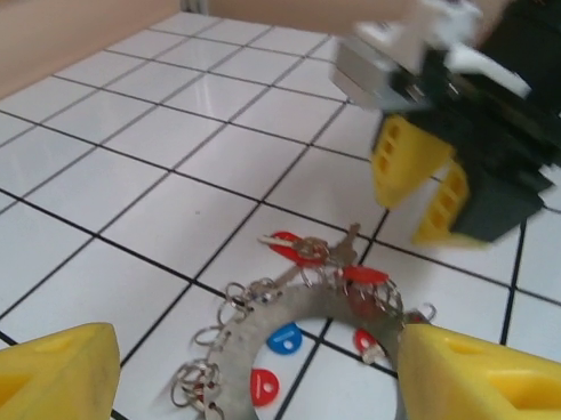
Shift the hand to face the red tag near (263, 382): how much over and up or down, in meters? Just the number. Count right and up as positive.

(0.004, -0.151)

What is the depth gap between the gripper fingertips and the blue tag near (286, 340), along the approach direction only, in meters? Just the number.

0.141

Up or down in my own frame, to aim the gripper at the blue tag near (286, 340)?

down

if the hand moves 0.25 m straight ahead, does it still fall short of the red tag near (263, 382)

No

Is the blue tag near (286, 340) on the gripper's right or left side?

right

